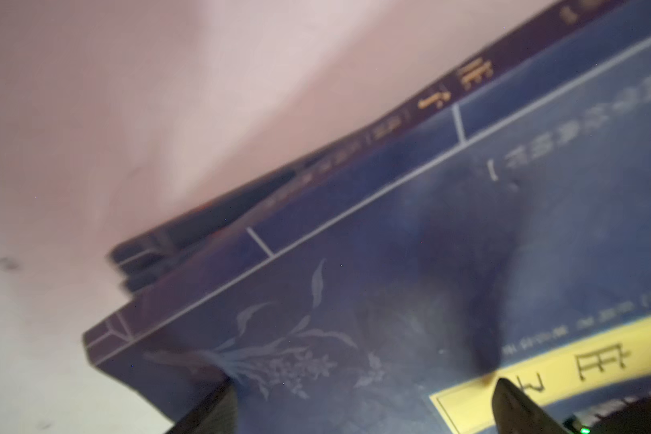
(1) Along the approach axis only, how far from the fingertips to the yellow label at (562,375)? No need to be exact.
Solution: 0.01m
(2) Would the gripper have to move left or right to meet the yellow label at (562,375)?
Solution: right
